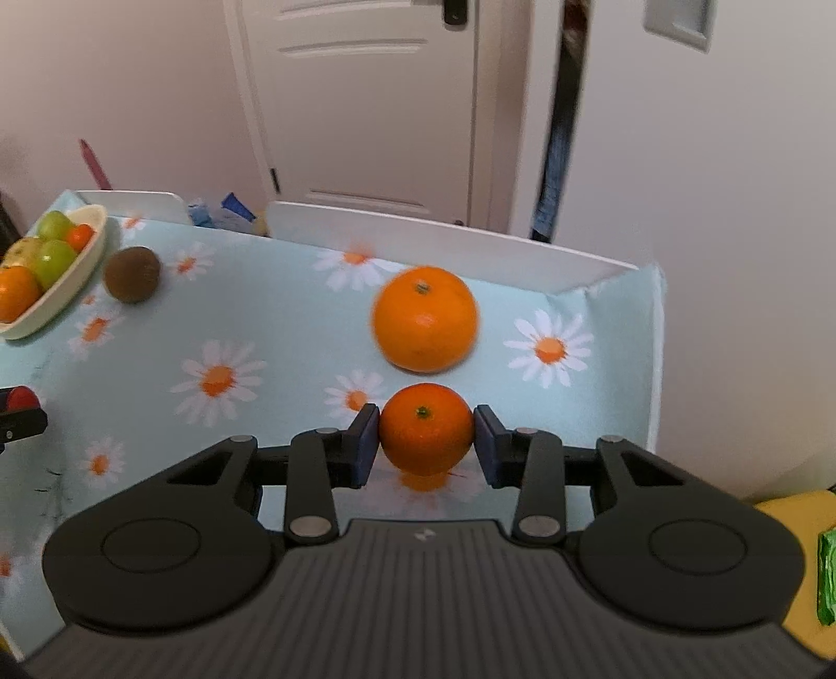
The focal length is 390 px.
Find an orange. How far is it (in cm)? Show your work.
Pixel: (425, 314)
Edge pixels: (405, 271), (445, 369)
Apparent span = √((445 - 405)² + (369 - 271)²) = 106 px
Real span ≈ 5.6 cm
Depth = focal length · real span / apparent span = 390 · 5.6 / 106 = 20.6 cm
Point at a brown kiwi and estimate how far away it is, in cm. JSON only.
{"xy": [131, 269], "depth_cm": 24.2}
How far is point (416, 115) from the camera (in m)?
1.043
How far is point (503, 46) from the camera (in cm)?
80.7
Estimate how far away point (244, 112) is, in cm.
116.5
